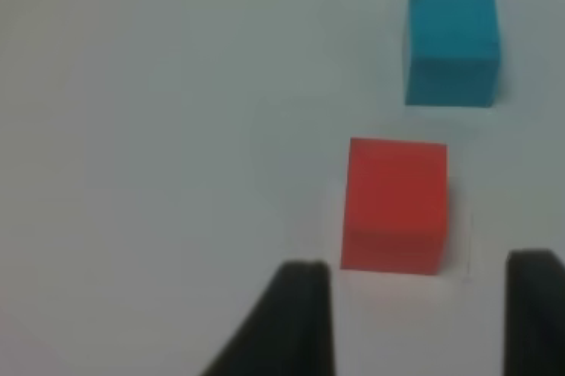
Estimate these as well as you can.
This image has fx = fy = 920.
Q: If a gradient fades the image to black at its bottom edge, which of the red cube near (395, 226) or the cyan-blue cube near (453, 22) would be dimmed more? Answer in JSON.
A: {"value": "the red cube"}
Q: If you cut the picture in two and binned the half without the red cube near (395, 226), which half, right or left, did you bin? Answer in JSON.
A: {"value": "left"}
Q: In a top-bottom mirrored copy of this photo, which side shows the cyan-blue cube near (453, 22), left or right? Answer in JSON.
A: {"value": "right"}
